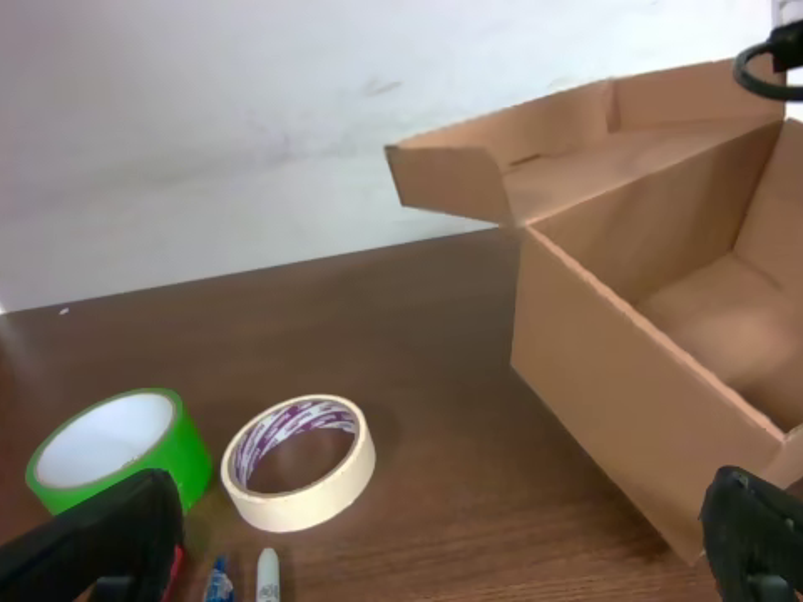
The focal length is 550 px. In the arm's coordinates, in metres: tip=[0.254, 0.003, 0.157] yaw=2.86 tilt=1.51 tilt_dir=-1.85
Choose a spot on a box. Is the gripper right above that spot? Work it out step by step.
Box: pixel (696, 318)
Spot straight below the gripper: below the image
Offset right in the image ≈ 0.136 m
Offset up in the image ≈ 0.218 m
Image right, in the arm's axes = (cos(yaw), sin(yaw)) = (cos(2.86), sin(2.86)) = (-0.961, 0.278)
Image up, in the arm's axes = (-sin(yaw), cos(yaw)) = (-0.278, -0.961)
Move = offset right × image right + offset up × image up = 0.136 × (-0.961, 0.278) + 0.218 × (-0.278, -0.961) = (-0.191, -0.172) m
Target = tip + move = (0.254, 0.003) + (-0.191, -0.172) = (0.063, -0.169) m
Length of the move = √((-0.191)² + (-0.172)²) = 0.257 m
Lined up (within 0.02 m)? 0.257 ≥ 0.02, so no
